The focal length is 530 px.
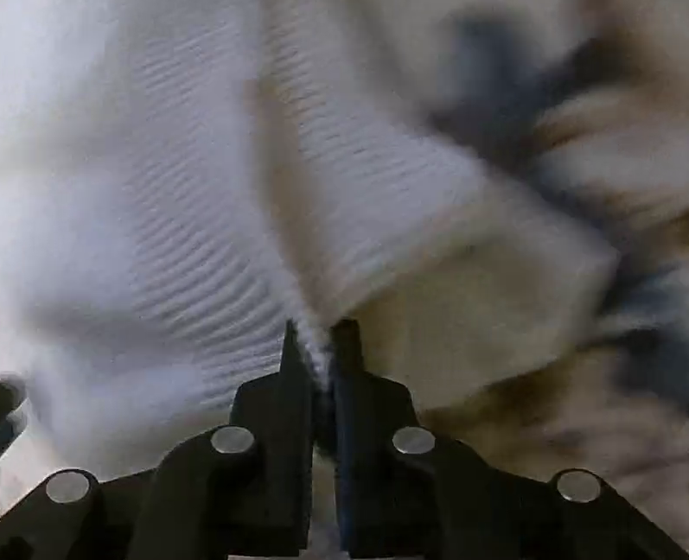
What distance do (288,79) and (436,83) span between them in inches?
1.92

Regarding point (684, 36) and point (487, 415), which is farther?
point (487, 415)

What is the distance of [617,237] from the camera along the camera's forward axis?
0.406ft

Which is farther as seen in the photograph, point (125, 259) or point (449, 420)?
point (125, 259)

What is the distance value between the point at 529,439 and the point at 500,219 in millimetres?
66

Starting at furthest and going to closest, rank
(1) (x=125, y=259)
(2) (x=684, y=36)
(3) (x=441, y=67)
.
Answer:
1. (1) (x=125, y=259)
2. (3) (x=441, y=67)
3. (2) (x=684, y=36)

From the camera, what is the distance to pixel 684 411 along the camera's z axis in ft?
0.404

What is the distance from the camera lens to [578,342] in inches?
5.32

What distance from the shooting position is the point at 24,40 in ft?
0.792

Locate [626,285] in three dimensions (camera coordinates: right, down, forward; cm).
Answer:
(7.2, 0.4, 12.5)

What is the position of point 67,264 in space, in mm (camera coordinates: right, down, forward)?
(-135, -4, 240)

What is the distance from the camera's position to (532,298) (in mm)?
139

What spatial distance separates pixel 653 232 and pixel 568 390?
4.9 cm

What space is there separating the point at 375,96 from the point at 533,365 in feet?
0.291

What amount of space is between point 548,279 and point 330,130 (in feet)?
0.251

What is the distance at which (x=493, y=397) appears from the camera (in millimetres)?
151

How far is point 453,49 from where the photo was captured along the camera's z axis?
0.435ft

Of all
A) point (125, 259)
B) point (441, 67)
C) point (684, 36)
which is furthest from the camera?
point (125, 259)

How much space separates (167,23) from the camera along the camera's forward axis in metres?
0.181

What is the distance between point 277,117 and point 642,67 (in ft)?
0.358

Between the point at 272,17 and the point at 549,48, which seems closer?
the point at 549,48

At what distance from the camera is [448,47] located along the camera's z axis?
0.133 m

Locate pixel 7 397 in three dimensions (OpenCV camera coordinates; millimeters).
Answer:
(-143, 57, 196)
